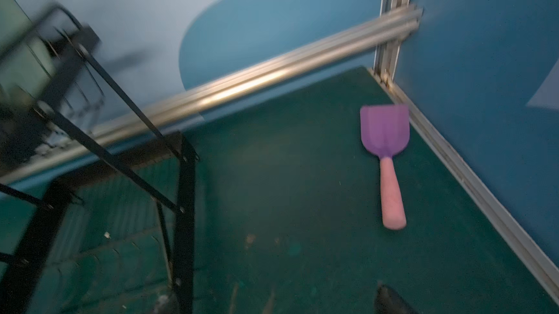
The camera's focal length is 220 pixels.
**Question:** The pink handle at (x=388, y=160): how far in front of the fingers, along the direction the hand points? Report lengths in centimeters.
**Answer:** 22.2 centimeters.

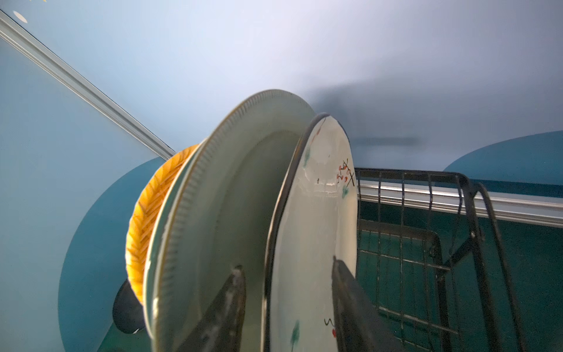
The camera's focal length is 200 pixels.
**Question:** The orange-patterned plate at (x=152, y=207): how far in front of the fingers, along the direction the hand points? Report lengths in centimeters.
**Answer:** 7.2 centimeters.

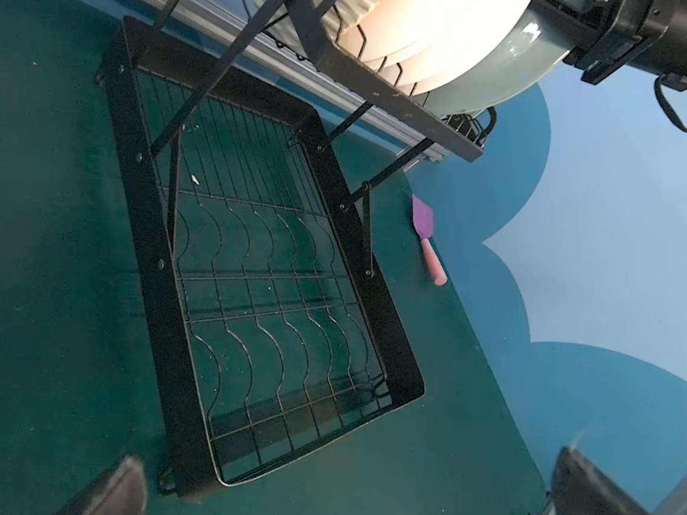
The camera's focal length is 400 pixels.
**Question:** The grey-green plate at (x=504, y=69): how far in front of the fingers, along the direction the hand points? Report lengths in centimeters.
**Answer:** 26.5 centimeters.

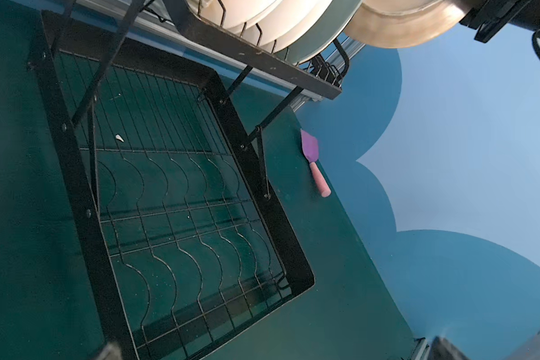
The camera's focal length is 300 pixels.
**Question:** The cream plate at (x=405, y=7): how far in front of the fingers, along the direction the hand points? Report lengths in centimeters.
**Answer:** 26.6 centimeters.

